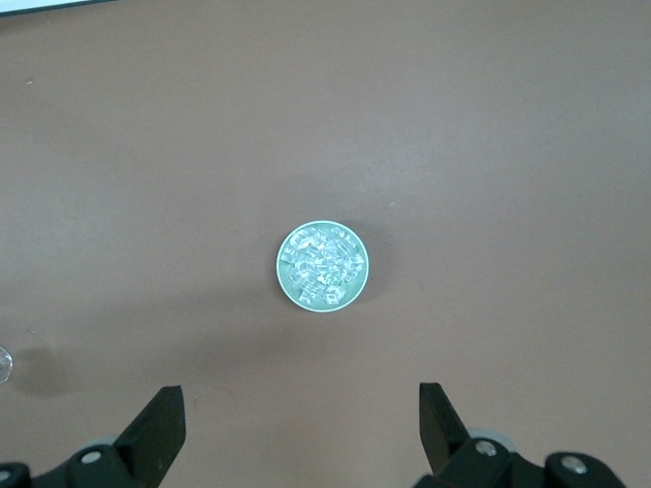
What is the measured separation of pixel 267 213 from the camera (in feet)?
2.066

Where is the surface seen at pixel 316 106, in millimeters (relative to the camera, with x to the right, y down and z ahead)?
(-14, -212, 617)

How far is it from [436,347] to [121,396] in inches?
20.61

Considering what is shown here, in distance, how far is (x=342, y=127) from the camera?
61.8 centimetres

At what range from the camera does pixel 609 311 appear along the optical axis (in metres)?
0.631

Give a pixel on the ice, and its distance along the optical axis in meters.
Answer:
(323,267), 0.600 meters

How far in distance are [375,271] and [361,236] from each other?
0.196ft

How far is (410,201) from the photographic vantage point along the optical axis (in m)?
0.624

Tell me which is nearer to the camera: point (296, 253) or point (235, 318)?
point (296, 253)

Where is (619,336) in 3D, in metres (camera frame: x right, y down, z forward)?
(0.474, 0.150, 0.633)

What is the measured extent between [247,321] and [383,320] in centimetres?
21.8

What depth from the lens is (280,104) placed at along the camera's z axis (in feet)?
2.026

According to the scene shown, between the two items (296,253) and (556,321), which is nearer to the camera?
(296,253)

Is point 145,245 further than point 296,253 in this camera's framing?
Yes

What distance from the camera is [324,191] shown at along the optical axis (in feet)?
2.053

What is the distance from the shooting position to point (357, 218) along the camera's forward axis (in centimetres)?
62.8

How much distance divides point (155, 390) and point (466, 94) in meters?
0.687

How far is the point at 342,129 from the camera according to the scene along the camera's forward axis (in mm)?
619
